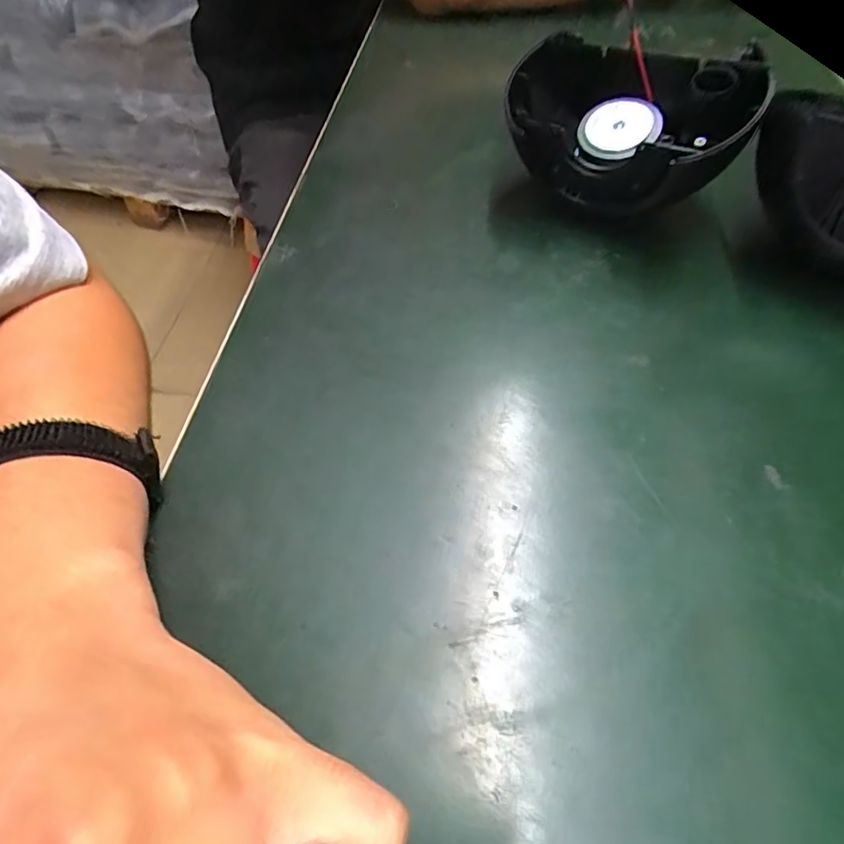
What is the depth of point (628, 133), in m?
0.297
